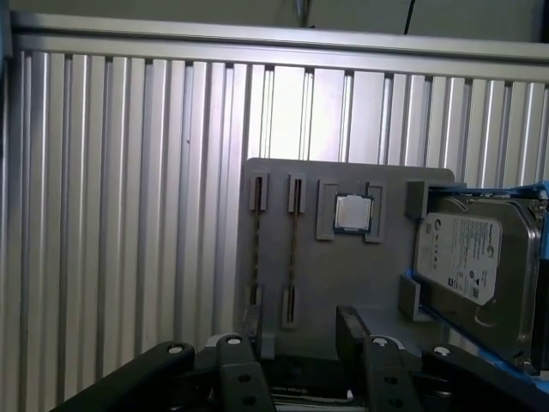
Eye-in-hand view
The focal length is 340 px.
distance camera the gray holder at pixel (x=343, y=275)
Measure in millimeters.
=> 335
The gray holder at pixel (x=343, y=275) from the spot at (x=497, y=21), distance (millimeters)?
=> 299
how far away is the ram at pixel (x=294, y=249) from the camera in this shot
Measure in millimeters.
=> 331
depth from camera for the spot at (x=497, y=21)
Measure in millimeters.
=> 338
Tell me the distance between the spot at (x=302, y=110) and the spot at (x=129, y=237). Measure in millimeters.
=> 214
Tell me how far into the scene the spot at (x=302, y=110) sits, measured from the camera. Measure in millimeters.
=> 334
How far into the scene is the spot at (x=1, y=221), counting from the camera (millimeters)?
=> 341
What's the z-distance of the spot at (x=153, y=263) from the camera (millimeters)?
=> 343
